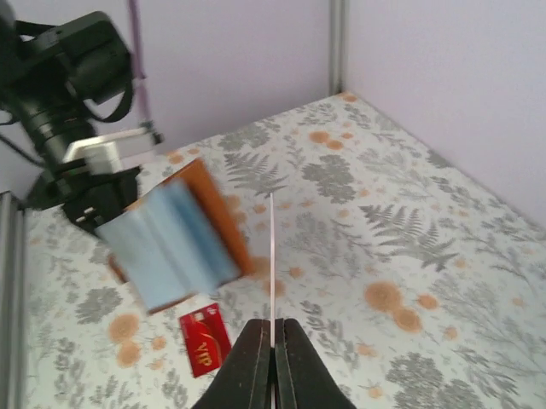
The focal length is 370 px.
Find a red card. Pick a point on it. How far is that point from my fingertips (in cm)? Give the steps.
Where the fingertips would meet: at (277, 338), depth ≈ 9.5 cm
Red card: at (206, 341), depth ≈ 45.5 cm
Forward = object depth - fingertip depth = 45.5 - 9.5 = 36.0 cm
Right of the fingertips ≈ -8.1 cm
Down from the fingertips ≈ 13.2 cm
Distance = √(forward² + right² + down²) = √(36.0² + (-8.1)² + 13.2²) = 39.2 cm
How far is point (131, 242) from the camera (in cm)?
33.3
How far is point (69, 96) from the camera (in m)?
0.34
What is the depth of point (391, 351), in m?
0.42
